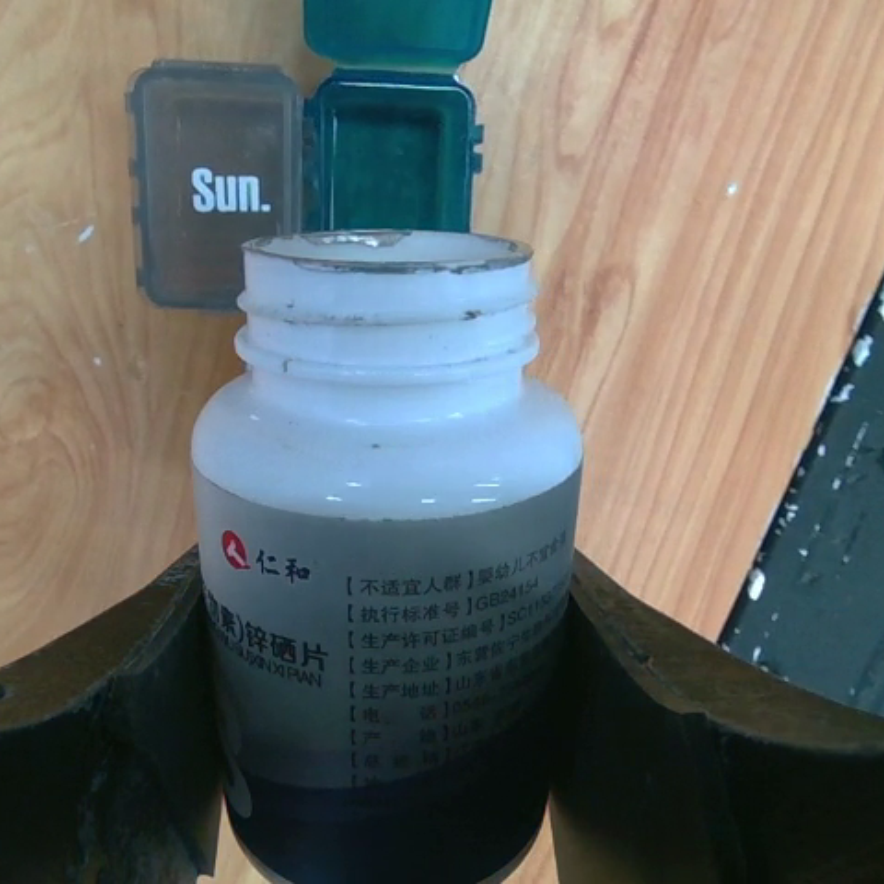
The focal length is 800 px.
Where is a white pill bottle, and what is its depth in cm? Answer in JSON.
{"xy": [387, 450], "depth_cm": 8.4}
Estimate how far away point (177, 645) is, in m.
0.092
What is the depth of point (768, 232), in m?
0.165
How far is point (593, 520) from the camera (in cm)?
18.1
